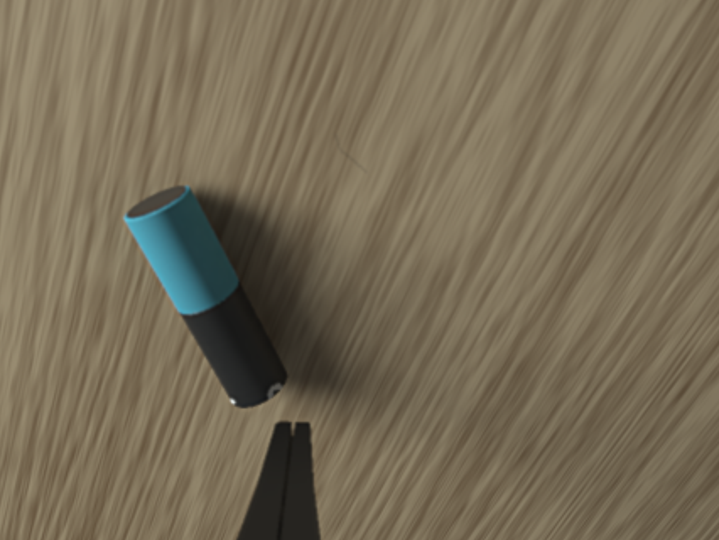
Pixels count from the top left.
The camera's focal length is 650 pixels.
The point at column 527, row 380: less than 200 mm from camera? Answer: Yep.
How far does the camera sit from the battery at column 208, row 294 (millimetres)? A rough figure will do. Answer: 133 mm.
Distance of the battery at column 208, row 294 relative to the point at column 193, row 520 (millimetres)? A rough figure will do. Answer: 83 mm.
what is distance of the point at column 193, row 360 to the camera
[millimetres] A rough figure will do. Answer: 157 mm.
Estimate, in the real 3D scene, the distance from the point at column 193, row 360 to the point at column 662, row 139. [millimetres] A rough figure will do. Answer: 116 mm.
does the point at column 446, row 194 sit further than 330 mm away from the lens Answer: Nope.
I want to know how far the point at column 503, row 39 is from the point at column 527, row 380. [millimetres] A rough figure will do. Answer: 83 mm.
